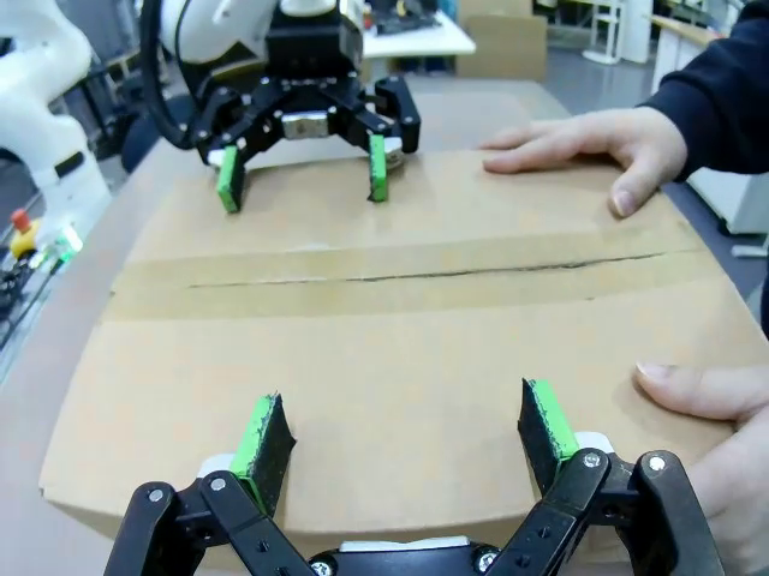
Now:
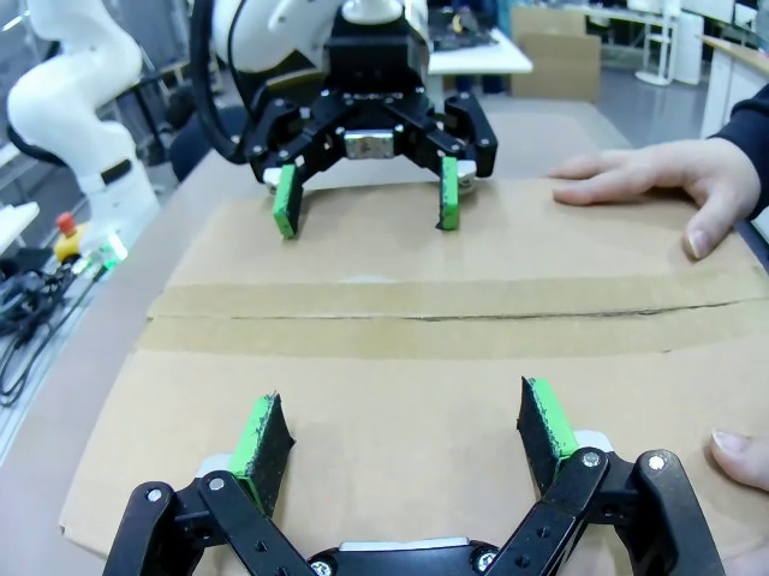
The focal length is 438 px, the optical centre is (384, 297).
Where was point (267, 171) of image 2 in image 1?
[211, 153]
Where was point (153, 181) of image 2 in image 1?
[103, 173]
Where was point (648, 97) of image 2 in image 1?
[595, 75]
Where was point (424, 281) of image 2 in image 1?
[364, 246]
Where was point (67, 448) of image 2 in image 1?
[38, 434]
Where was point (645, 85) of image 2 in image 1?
[593, 64]
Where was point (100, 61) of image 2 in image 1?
[52, 56]
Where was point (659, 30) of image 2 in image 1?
[607, 10]
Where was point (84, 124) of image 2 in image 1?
[37, 118]
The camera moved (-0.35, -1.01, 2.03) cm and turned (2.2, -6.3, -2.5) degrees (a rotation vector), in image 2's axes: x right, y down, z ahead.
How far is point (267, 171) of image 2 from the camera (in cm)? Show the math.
Same point in image 1: (211, 153)
Lens distortion: too large to triangulate
Depth: about 25.3 cm
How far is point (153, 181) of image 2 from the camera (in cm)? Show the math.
Same point in image 1: (103, 173)
Lens distortion: too large to triangulate
Depth: about 301.1 cm
